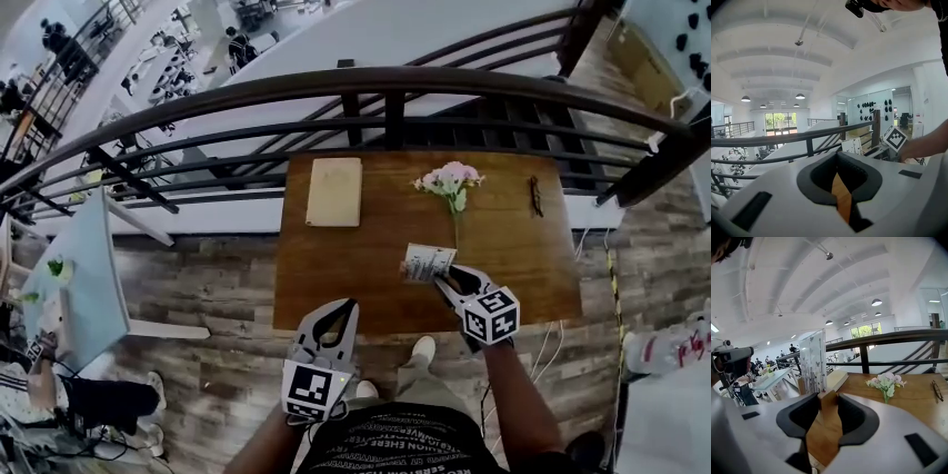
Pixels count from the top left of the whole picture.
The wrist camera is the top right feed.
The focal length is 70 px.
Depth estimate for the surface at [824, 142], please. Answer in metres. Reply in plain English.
The surface at [824, 142] is at a depth of 2.327 metres.

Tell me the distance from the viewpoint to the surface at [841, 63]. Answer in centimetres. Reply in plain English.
The distance from the camera to the surface at [841, 63] is 247.5 centimetres.

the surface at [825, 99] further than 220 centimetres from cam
yep

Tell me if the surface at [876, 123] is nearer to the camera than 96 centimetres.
nope

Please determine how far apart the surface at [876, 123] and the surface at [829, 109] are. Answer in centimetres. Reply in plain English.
The actual distance between the surface at [876, 123] and the surface at [829, 109] is close to 265.2 centimetres.

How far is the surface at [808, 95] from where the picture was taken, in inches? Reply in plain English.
Relative to the camera, the surface at [808, 95] sits at a depth of 251.1 inches.

